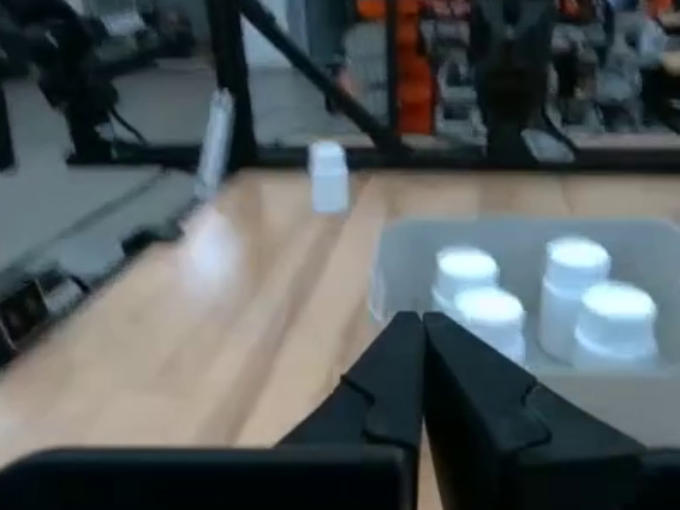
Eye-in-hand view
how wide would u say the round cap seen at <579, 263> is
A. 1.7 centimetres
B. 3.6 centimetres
B

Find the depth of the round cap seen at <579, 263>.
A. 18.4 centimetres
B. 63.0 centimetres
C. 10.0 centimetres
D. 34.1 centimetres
D

